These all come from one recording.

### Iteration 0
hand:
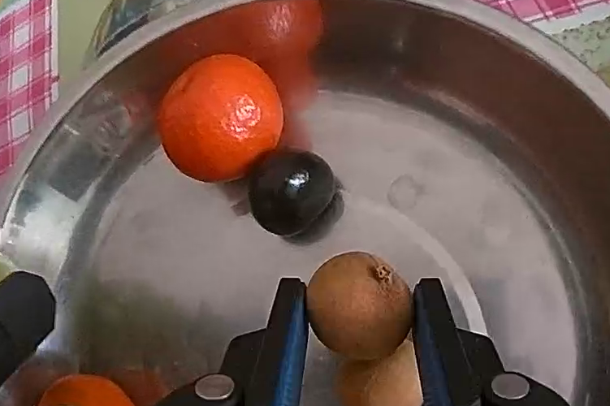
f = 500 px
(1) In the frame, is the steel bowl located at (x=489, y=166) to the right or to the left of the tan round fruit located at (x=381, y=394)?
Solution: right
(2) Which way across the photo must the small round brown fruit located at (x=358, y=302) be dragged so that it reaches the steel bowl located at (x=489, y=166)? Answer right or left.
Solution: right
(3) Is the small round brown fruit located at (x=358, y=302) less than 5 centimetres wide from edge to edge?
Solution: yes

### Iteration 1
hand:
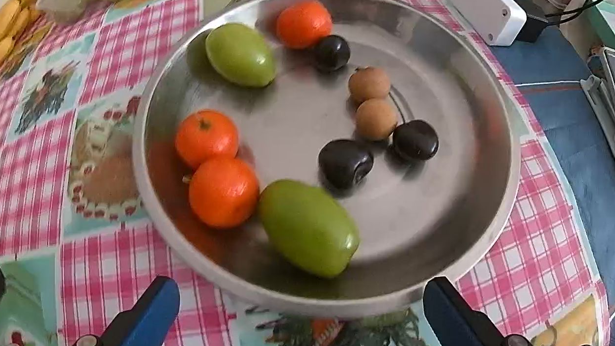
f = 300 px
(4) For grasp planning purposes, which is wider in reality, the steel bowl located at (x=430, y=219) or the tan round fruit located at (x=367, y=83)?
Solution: steel bowl
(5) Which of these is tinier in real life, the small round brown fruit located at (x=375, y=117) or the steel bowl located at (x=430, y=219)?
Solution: small round brown fruit
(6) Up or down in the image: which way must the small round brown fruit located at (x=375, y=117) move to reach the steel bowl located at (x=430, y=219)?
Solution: down
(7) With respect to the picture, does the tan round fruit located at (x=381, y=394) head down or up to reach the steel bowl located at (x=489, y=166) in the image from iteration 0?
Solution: up
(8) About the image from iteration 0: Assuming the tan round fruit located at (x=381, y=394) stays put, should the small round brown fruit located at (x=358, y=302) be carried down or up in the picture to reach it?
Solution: down
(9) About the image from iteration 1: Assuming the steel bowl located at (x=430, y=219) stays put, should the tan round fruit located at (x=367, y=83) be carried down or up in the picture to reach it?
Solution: down
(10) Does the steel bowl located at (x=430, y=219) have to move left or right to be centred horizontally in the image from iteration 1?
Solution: left
